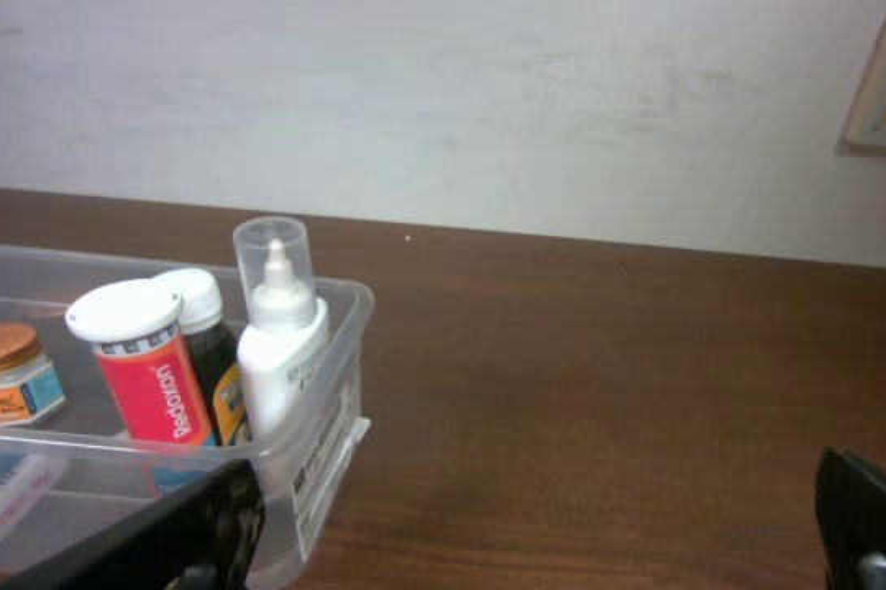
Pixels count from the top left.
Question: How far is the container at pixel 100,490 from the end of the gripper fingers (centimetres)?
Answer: 21.8 cm

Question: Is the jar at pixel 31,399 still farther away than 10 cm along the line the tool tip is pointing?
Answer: Yes

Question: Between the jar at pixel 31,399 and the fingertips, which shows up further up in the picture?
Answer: The jar at pixel 31,399

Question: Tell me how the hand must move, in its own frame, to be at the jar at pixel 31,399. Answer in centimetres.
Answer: 28.9 cm to the left; 11.6 cm down; 18.4 cm forward

